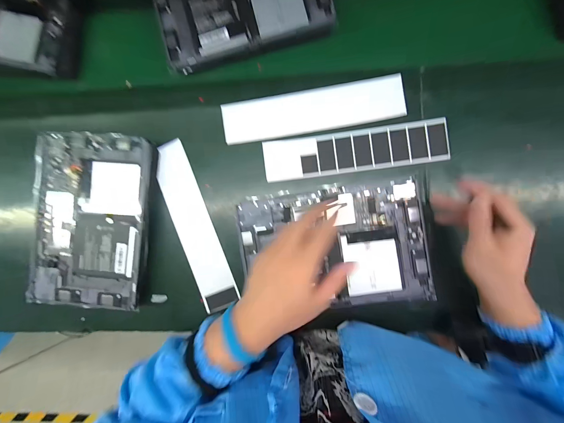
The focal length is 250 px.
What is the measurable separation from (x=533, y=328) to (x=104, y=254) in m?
0.564

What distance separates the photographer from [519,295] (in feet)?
0.909

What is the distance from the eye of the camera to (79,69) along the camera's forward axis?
0.397 m

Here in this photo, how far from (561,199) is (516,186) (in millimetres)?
70

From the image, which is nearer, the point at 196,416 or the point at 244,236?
the point at 196,416

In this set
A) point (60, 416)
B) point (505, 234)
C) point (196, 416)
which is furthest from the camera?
point (60, 416)

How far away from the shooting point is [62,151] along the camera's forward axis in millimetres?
375

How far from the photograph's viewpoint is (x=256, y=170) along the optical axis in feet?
1.238

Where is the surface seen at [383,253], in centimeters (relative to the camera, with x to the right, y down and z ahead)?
(14.2, 5.9, 34.6)

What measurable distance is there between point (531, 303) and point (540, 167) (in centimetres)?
20.4

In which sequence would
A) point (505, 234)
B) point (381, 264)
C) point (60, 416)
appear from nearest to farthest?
point (505, 234), point (381, 264), point (60, 416)

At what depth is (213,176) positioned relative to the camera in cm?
37.9

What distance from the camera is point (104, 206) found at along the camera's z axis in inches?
14.63

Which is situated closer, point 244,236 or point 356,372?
point 356,372

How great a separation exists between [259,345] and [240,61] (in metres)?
0.383

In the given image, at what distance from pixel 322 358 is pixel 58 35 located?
0.606 m

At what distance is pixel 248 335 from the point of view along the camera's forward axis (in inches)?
9.78

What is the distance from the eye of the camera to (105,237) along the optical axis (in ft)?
1.223

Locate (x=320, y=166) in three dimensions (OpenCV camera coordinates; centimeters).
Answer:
(5.8, -6.8, 37.5)

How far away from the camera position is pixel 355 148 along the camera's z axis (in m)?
0.371

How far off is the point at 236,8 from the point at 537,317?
561 mm

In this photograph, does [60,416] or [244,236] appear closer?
[244,236]

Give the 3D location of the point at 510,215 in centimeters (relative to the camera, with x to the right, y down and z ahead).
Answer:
(23.9, 0.5, 25.9)
